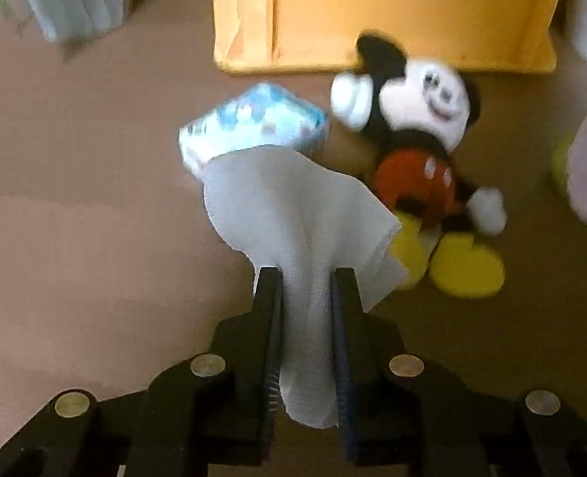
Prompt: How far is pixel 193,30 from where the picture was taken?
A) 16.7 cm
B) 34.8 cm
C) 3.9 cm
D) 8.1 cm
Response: B

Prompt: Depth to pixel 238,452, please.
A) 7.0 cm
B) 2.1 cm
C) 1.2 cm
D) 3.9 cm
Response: A

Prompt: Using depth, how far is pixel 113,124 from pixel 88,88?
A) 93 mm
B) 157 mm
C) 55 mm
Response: C

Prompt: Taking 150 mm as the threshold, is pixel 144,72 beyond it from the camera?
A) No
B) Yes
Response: B

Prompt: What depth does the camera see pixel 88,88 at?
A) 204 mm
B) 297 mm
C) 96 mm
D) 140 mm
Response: B

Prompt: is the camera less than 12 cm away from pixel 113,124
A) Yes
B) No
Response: B

